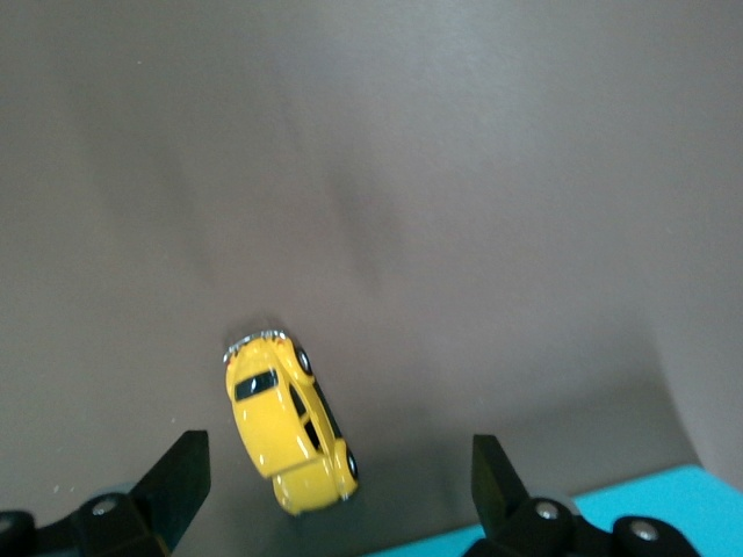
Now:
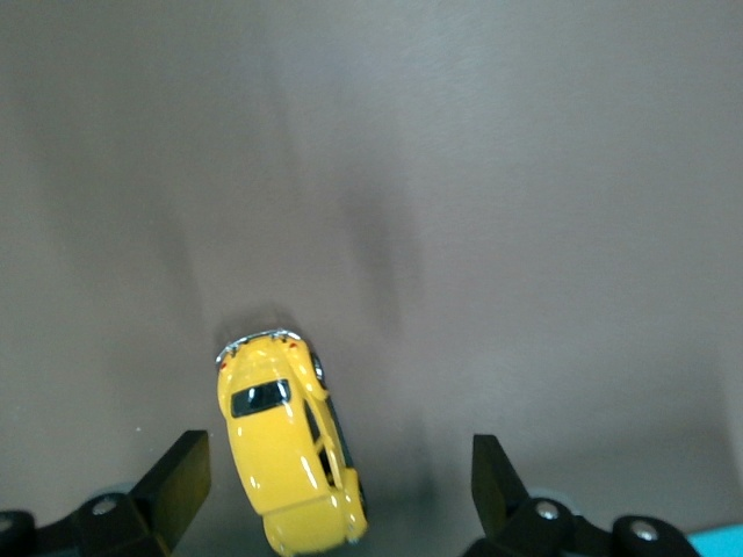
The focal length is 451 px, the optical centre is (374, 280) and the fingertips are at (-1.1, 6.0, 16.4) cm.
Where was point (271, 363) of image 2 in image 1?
[263, 358]
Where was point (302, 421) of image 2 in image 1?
[288, 401]
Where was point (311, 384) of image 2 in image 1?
[297, 372]
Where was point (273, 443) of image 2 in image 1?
[270, 421]
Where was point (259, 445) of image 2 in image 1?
[260, 423]
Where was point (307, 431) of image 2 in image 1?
[293, 408]
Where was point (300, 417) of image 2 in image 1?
[287, 398]
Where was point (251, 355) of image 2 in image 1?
[248, 353]
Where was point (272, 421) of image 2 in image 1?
[266, 403]
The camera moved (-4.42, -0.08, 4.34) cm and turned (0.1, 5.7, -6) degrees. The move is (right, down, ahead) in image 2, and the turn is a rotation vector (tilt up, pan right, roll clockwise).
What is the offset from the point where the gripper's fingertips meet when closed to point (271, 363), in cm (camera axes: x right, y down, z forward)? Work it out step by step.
Same point in image 1: (263, 358)
Lens distortion: small
Corrected for the turn = (263, 358) rotated by (-0.1, -5.7, 6) degrees = (206, 346)
Disparity in x = 206 - 271 = -65 px
Pixels from centre = 206 - 374 = -168 px
Depth = (focal length * move right - pixels from centre * move ahead) / disparity = (451 * (-4.42) - (-168) * 4.34) / (-65) = (-1993.42 - (-729.12)) / (-65) = -1264.3 / (-65) = 19.5 cm
Right of the camera = (x - centre x) * depth / focal length = (271 - 374) * 19.5 / 451 = -4.5 cm
Down from the camera = (y - centre y) * depth / focal length = (363 - 280) * 19.5 / 451 = 3.6 cm
Offset = (right, down, depth) - fingertips = (-4.5, 3.6, 19.5) - (-1.1, 6.0, 16.4) = (-3.4, -2.4, 3.1) cm
Would closing now pinch that exact spot? no
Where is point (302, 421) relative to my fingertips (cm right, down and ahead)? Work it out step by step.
Same point in image 1: (288, 401)
Lens distortion: small
Corrected for the turn = (288, 401) rotated by (-0.1, -5.7, 6) degrees = (228, 393)
Disparity in x = 228 - 302 = -74 px
Pixels from centre = 228 - 374 = -146 px
Depth = (focal length * move right - pixels from centre * move ahead) / disparity = (451 * (-4.42) - (-146) * 4.34) / (-74) = (-1993.42 - (-633.64)) / (-74) = -1359.78 / (-74) = 18.4 cm
Right of the camera = (x - centre x) * depth / focal length = (302 - 374) * 18.4 / 451 = -2.9 cm
Down from the camera = (y - centre y) * depth / focal length = (421 - 280) * 18.4 / 451 = 5.8 cm
Offset = (right, down, depth) - fingertips = (-2.9, 5.8, 18.4) - (-1.1, 6.0, 16.4) = (-1.8, -0.2, 2.0) cm
Would closing now pinch that exact spot? no
